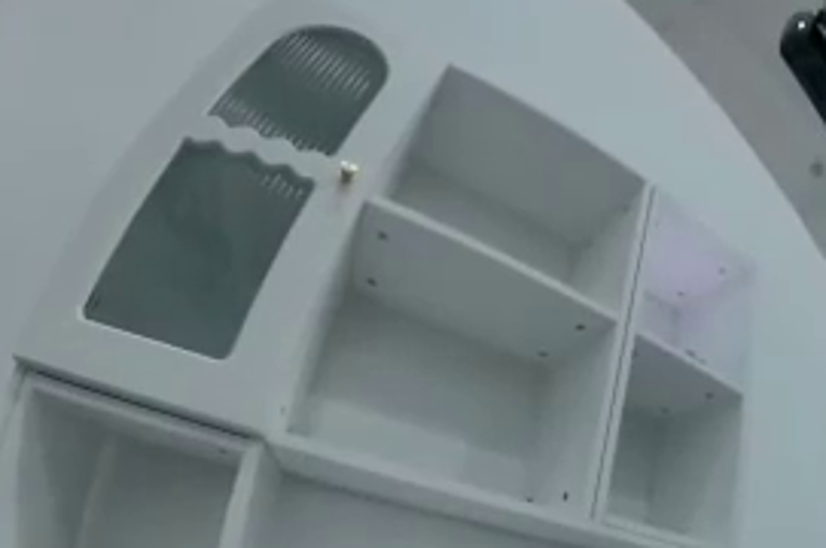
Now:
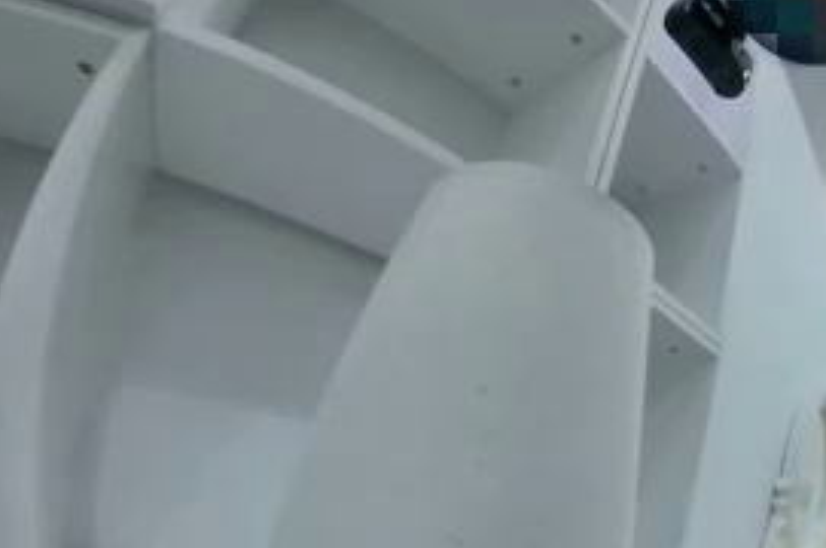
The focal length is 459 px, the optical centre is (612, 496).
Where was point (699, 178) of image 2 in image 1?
[707, 403]
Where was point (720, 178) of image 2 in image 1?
[724, 402]
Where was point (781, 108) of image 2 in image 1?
[800, 268]
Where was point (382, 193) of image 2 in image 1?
[444, 501]
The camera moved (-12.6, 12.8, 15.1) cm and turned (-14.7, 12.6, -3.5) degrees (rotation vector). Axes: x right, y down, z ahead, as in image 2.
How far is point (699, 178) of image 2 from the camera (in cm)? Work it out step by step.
In image 1: (707, 403)
Lens distortion: too large to triangulate
Estimated depth ≈ 66.1 cm
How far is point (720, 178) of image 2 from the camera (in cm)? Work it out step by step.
In image 1: (724, 402)
Lens distortion: too large to triangulate
Estimated depth ≈ 64.9 cm
